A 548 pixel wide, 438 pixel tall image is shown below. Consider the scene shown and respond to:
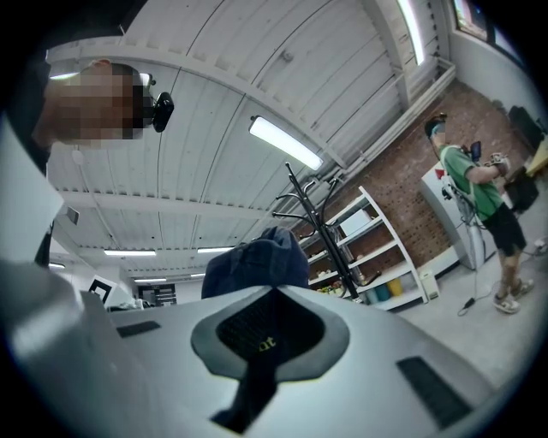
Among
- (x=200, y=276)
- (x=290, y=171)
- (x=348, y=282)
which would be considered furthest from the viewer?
(x=200, y=276)

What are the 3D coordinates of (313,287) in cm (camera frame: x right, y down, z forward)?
(90.4, 156.8, 282.8)

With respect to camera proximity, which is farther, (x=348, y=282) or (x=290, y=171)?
(x=290, y=171)

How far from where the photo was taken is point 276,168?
2.153 meters

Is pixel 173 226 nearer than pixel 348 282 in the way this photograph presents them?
No

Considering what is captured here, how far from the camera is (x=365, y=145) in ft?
7.282

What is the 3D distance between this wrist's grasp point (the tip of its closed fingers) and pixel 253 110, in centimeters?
176.2

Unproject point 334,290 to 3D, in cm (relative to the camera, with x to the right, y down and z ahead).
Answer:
(114.0, 133.3, 223.0)

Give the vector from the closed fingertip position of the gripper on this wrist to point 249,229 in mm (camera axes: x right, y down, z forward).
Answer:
(-759, 171, 3629)

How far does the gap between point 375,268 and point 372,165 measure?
2025 millimetres

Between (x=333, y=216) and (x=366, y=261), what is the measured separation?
3.905 ft

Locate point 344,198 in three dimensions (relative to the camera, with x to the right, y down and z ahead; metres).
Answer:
(1.495, -0.505, 2.601)

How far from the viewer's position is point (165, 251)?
293.2cm

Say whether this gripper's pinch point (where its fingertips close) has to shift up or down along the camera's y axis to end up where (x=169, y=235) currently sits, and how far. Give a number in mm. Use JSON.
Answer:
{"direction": "down", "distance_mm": 267}

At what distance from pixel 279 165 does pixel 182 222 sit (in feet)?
7.449

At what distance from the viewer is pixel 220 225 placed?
3.002 metres

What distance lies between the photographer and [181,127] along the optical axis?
3.491 ft

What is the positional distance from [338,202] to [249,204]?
6.457 ft

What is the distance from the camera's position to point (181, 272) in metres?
3.986

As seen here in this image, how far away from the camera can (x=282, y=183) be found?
253.1 centimetres

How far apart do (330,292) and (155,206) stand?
348.8 cm

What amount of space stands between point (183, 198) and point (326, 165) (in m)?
2.748

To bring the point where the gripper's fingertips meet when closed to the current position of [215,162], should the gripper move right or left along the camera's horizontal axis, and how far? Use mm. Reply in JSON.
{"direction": "left", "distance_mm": 835}

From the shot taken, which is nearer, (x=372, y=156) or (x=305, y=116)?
(x=305, y=116)

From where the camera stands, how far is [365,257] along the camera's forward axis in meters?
1.733

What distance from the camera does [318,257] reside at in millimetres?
2449

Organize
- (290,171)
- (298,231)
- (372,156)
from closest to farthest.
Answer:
(290,171) < (372,156) < (298,231)
